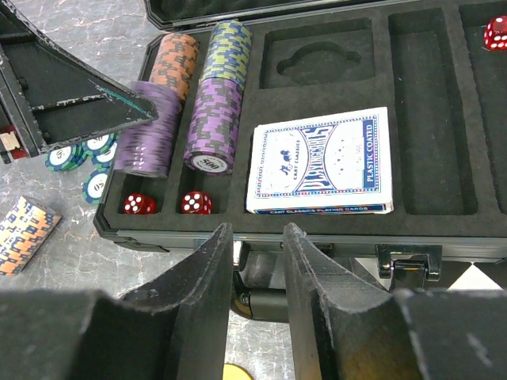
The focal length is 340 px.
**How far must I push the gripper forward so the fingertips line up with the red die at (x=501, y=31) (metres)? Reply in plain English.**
About 0.168 m, forward only.

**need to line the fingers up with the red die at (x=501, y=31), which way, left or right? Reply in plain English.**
Should be right.

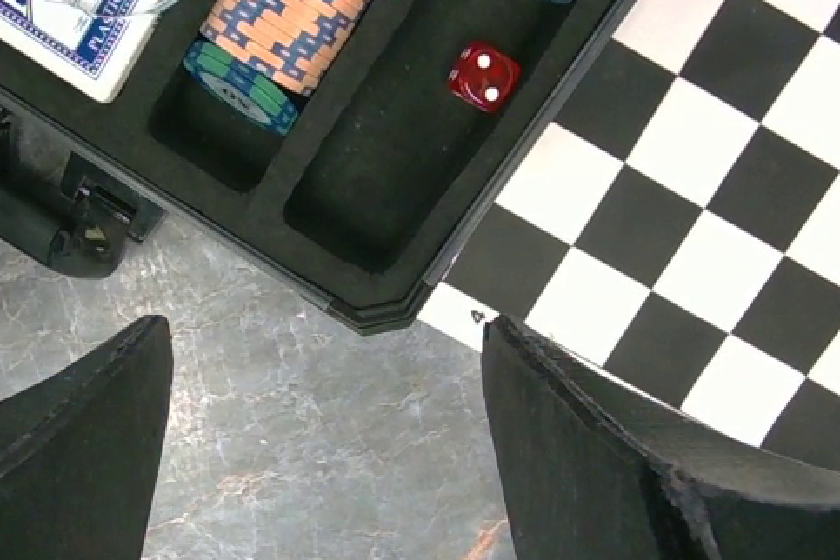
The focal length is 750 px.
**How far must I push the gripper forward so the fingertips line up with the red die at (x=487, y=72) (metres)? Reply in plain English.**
About 0.112 m, forward only.

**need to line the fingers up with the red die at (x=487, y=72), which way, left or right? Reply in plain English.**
Should be right.

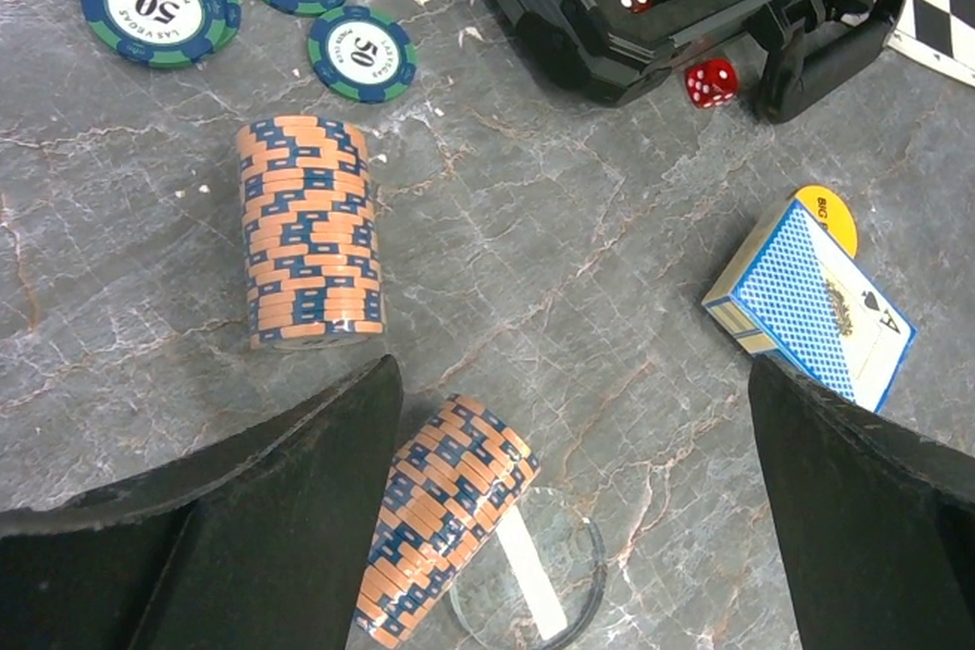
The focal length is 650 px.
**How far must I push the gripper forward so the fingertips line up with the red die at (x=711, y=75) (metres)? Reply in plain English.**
About 0.194 m, forward only.

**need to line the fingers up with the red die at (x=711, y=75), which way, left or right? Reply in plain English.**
Should be right.

